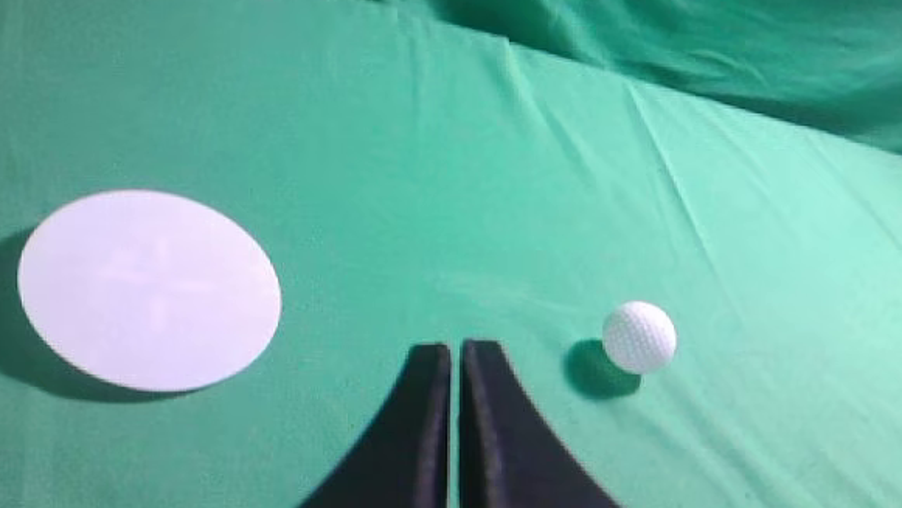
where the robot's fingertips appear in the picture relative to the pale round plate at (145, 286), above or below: Below
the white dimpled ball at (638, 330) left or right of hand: Right
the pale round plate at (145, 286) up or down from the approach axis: Down
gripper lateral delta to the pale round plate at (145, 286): Left: 15 centimetres
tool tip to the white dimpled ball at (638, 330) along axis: 26 centimetres
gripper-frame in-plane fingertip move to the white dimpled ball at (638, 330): Right: 10 centimetres, down: 14 centimetres
